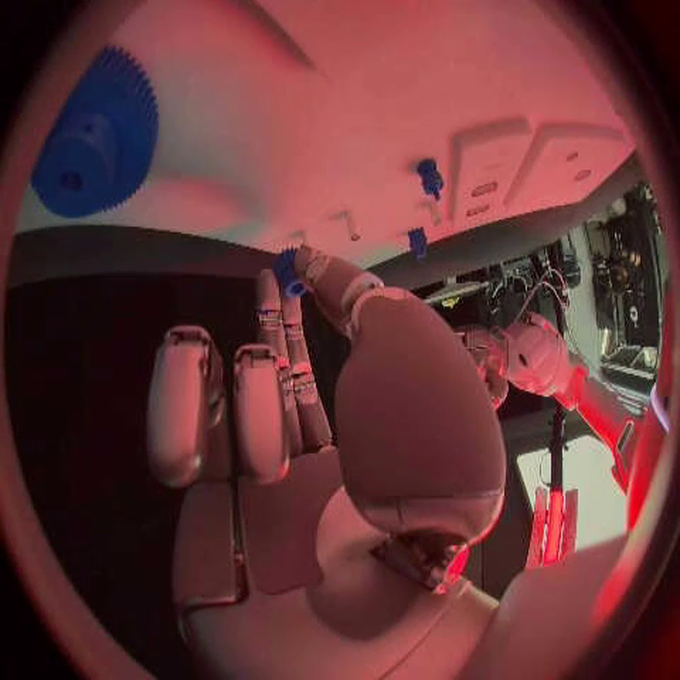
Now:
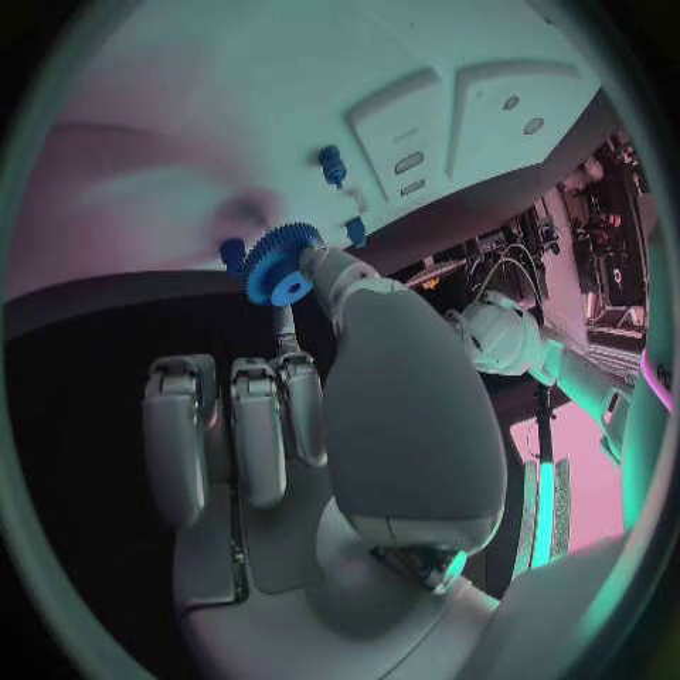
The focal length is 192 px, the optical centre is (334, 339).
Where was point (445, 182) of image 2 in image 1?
[502, 209]
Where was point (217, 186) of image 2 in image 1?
[323, 163]
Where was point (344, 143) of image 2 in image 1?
[443, 161]
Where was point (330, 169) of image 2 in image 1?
[432, 180]
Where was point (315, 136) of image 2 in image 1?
[421, 149]
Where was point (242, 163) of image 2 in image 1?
[357, 148]
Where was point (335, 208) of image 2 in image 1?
[406, 217]
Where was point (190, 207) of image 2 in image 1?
[286, 176]
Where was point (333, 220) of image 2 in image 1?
[397, 227]
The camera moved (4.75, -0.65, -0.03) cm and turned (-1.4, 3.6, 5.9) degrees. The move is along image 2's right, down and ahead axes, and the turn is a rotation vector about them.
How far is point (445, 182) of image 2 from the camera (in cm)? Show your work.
In image 1: (502, 209)
Lens distortion: too large to triangulate
Depth by eye ≈ 15.2 cm
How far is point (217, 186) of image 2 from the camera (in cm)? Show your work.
In image 1: (323, 163)
Lens distortion: too large to triangulate
Depth by eye ≈ 8.4 cm
